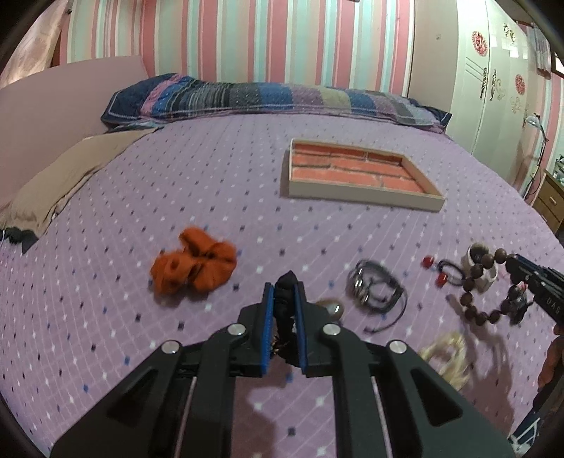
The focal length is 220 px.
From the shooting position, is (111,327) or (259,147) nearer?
(111,327)

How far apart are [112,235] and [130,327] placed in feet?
0.614

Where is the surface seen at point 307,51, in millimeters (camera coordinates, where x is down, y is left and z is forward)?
(-1382, -193, 1239)

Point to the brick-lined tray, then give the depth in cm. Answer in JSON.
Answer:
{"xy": [356, 173], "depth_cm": 47.1}

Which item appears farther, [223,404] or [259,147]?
[259,147]

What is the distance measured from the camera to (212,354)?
2.32 inches

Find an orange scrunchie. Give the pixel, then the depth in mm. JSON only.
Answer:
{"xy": [194, 266], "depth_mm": 190}

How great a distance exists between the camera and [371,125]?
925 millimetres

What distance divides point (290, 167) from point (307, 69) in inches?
58.87

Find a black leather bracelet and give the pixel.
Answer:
[373, 286]

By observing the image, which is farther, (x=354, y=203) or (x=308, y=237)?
(x=354, y=203)

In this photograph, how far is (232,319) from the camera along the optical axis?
0.198 m

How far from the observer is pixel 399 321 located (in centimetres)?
19.7

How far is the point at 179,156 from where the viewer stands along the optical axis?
20.84 inches

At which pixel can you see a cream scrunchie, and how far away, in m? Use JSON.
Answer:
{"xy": [446, 355], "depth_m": 0.156}

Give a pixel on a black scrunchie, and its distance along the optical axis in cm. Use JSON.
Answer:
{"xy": [286, 302], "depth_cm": 11.0}

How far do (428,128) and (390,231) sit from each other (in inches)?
51.61

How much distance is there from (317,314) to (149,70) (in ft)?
6.703

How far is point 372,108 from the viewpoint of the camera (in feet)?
3.346

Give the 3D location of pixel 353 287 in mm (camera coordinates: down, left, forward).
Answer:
(63, -79, 229)

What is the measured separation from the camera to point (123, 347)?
6.02 inches

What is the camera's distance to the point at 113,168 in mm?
497
